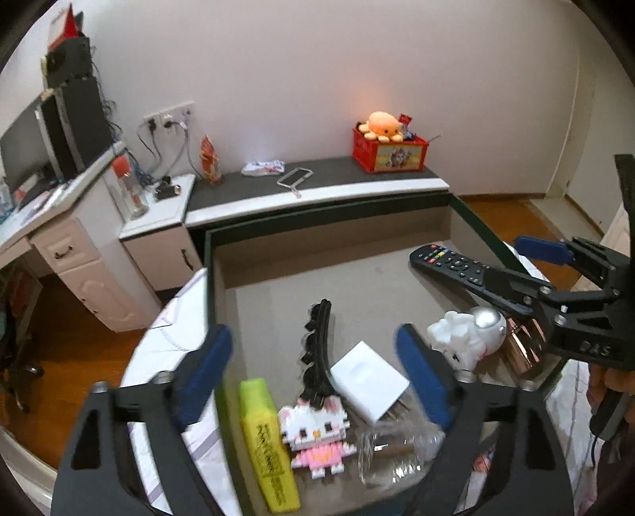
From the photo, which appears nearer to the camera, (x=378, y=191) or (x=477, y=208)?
(x=378, y=191)

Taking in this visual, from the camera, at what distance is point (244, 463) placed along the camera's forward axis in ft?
0.346

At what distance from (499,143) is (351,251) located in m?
1.941

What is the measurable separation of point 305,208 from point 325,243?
0.680 meters

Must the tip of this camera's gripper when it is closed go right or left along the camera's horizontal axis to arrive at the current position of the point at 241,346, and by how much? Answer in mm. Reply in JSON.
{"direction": "left", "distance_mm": 58}

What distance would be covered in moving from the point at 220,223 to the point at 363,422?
33.24 inches

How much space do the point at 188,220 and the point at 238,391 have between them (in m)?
0.832

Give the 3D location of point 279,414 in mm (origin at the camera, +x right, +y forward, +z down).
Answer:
(-21, 137, 100)

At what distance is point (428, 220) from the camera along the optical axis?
26.5cm

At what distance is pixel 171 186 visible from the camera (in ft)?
2.864

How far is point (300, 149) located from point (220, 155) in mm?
384

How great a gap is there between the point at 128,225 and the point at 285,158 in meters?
0.784

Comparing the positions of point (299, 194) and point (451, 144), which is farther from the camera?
point (451, 144)

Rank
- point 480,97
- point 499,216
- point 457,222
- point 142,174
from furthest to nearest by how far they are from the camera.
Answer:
point 499,216
point 480,97
point 142,174
point 457,222

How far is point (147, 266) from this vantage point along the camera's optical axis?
34.67 inches

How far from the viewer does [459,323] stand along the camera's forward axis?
5.80 inches

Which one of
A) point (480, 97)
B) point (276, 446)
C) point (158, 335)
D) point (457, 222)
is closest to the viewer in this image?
point (276, 446)

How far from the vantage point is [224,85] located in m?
0.784

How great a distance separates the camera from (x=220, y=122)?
90.2 cm

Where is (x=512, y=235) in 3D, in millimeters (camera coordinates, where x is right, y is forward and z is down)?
(1526, 1390, -196)

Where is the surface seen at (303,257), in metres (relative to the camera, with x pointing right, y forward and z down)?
(-0.008, 0.247, -0.004)

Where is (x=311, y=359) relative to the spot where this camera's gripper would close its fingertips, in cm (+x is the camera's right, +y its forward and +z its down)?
(0.0, 2.9, 3.3)

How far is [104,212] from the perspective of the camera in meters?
0.650

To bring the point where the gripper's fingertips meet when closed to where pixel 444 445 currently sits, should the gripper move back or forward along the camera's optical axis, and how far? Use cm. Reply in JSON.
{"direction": "back", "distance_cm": 8.8}

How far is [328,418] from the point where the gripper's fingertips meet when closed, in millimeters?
63

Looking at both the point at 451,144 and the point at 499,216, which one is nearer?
the point at 451,144

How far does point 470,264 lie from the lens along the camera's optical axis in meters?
0.204
